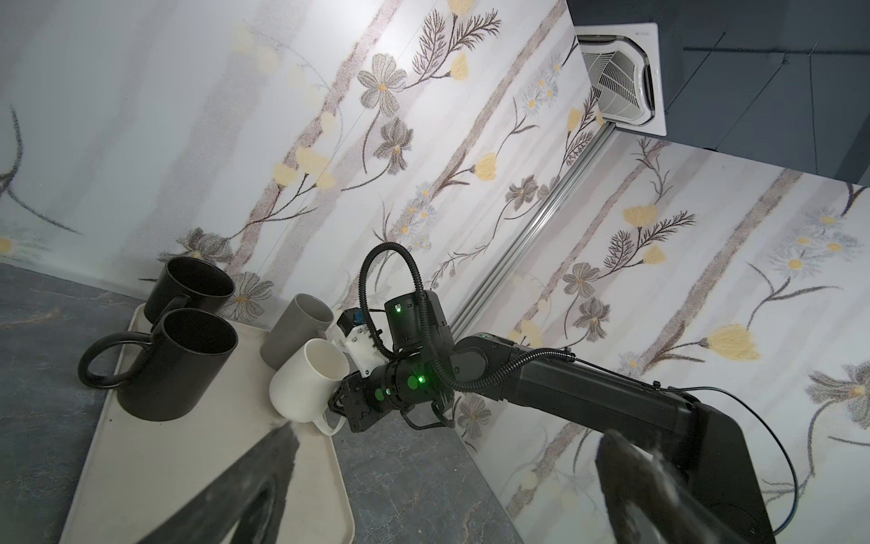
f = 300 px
Prompt: As the camera sees it, on which side, left or right, is the black mug near (161, 375) free to be touched without a sideways swipe also catching the white mug near (306, 380)?
Response: left

Prompt: If the black mug near (161, 375) started tipping sideways toward the white mug near (306, 380), which side of the black mug near (161, 375), right or left as the camera sees it, would need a brace?
Response: right

Prompt: Suppose a half-photo thumbnail must exclude the part of the beige tray near (152, 463). Which half, left or right, should it show?
Response: right

